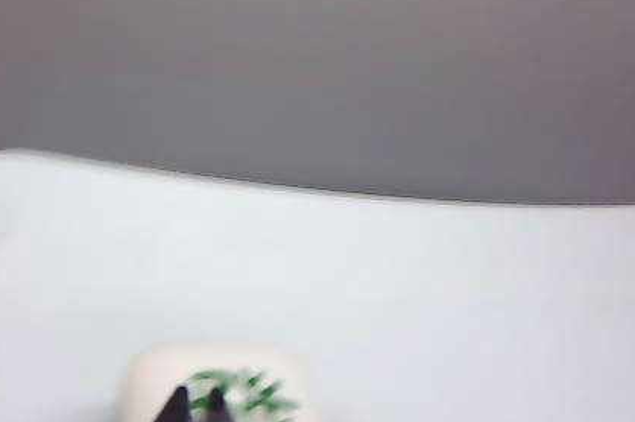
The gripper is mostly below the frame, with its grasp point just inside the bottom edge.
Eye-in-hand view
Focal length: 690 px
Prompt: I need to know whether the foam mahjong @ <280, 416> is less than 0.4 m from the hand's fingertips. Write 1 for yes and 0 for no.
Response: 1

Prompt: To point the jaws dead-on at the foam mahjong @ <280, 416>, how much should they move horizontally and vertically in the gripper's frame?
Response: 0.015 m right, then 0.157 m down

